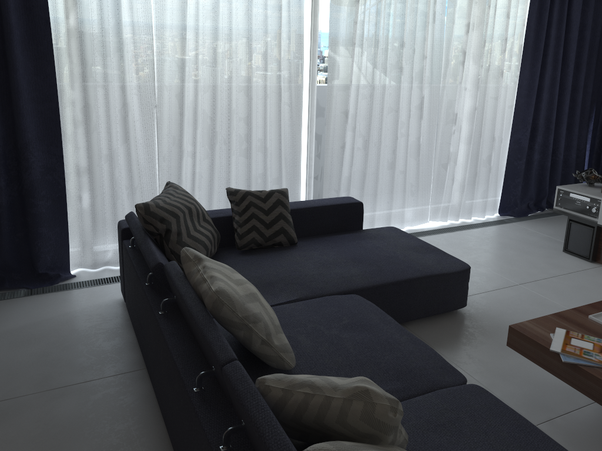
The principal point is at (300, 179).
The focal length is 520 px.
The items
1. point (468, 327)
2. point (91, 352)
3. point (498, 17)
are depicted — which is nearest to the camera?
point (91, 352)

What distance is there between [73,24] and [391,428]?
295cm

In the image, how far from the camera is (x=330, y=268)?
9.53 ft

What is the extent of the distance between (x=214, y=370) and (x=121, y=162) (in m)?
2.23

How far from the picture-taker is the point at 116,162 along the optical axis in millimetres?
3500

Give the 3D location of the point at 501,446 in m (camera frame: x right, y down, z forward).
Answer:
(0.62, 0.83, 1.60)

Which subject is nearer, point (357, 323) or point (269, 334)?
point (269, 334)

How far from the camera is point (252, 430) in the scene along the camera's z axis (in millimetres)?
1279

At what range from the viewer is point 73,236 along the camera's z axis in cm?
350

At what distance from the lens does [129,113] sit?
3436 millimetres

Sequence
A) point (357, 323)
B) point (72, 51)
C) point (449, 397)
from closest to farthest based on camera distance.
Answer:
point (449, 397) → point (357, 323) → point (72, 51)

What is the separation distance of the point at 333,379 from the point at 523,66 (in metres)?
4.25

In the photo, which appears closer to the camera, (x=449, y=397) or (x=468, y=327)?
(x=449, y=397)

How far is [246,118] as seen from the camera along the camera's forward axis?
150 inches

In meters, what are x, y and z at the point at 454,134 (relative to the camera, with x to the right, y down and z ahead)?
(1.39, -0.41, 4.69)

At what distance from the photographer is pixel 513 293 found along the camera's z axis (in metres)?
3.42

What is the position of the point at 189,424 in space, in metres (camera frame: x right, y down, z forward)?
(-0.35, 0.77, 1.63)

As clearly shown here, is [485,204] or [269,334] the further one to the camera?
[485,204]

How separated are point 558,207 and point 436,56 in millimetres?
1609

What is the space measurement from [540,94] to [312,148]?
7.96ft

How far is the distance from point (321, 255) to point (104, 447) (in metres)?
1.50

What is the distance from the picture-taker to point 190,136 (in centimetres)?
369

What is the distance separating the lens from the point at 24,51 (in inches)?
121
